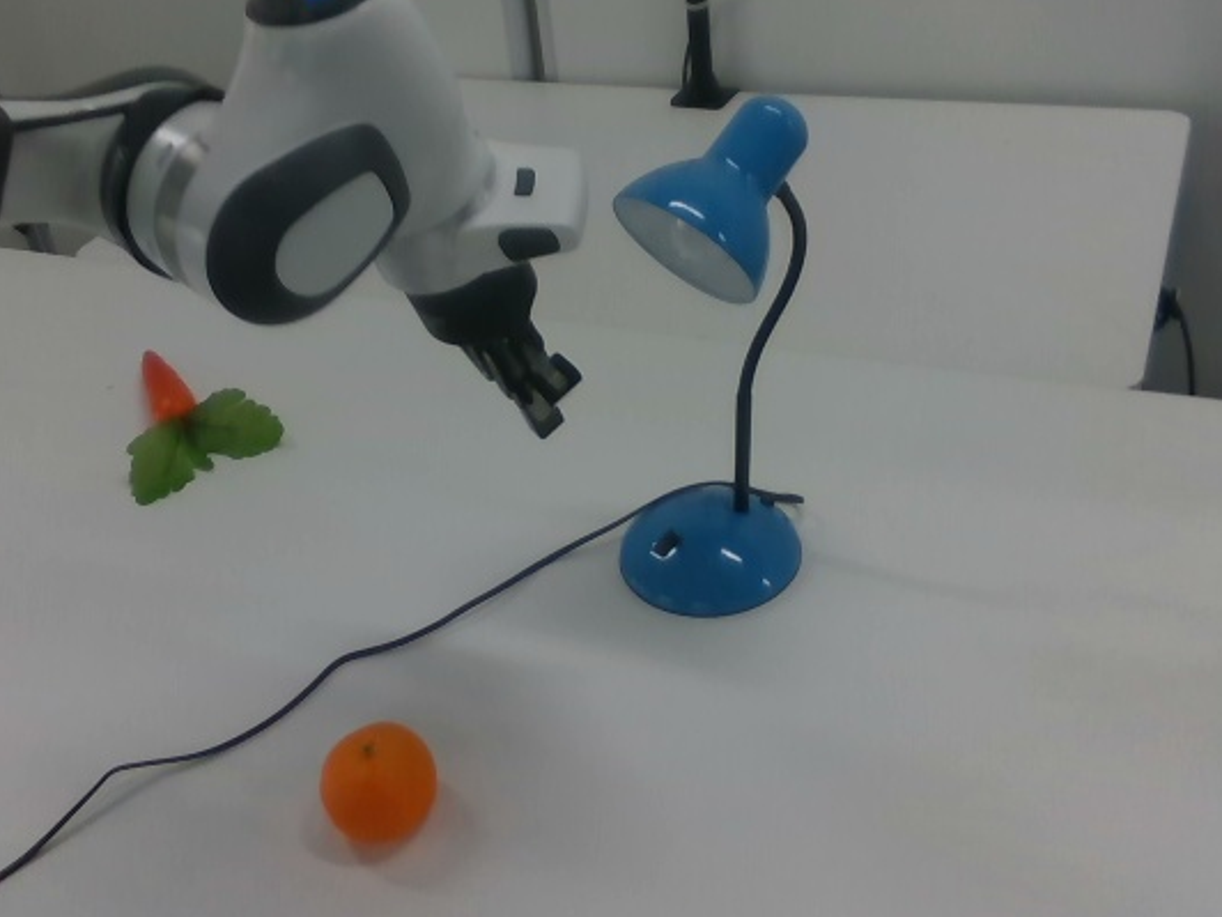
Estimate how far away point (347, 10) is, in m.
0.654
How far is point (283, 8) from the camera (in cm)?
66.1
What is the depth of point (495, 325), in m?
0.808
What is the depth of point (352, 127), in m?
0.673
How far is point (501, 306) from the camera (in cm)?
80.3
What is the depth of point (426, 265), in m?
0.758
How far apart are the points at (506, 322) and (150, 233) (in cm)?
21.6
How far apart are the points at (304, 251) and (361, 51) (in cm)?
9.9
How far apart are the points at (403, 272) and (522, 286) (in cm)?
7.9
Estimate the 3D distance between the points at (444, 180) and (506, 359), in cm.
15.0
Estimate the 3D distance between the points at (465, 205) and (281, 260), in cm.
12.1
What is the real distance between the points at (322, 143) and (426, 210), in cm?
8.4
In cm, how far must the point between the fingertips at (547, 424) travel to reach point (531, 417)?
2.6
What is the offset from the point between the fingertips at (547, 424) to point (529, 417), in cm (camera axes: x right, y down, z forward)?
-1.2, -0.5, -2.5
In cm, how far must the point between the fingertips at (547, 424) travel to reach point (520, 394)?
6.0
